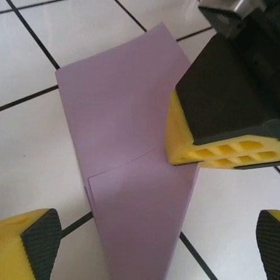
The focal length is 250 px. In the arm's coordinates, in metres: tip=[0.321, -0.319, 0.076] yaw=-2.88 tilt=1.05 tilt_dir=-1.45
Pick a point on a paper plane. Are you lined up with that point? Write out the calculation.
Paper plane: pixel (125, 142)
Where the gripper would land, going straight down: (131, 247)
Offset right in the image ≈ -0.009 m
Offset up in the image ≈ 0.072 m
Image right, in the arm's axes = (cos(yaw), sin(yaw)) = (cos(-2.88), sin(-2.88)) = (-0.966, -0.259)
Image up, in the arm's axes = (-sin(yaw), cos(yaw)) = (0.259, -0.966)
Move = offset right × image right + offset up × image up = -0.009 × (-0.966, -0.259) + 0.072 × (0.259, -0.966) = (0.027, -0.067) m
New position = tip + move = (0.321, -0.319) + (0.027, -0.067) = (0.348, -0.386) m
Distance to move = √(0.027² + (-0.067)²) = 0.072 m
Lined up (within 0.02 m)? 0.072 ≥ 0.02, so no
